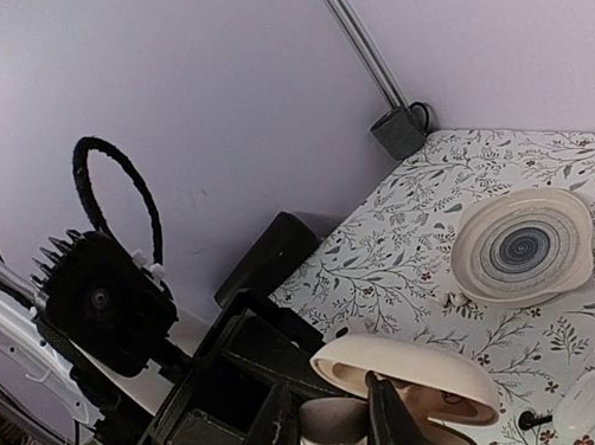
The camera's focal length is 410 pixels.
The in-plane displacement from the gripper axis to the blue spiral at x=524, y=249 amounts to 0.238m to the right and 0.167m down.
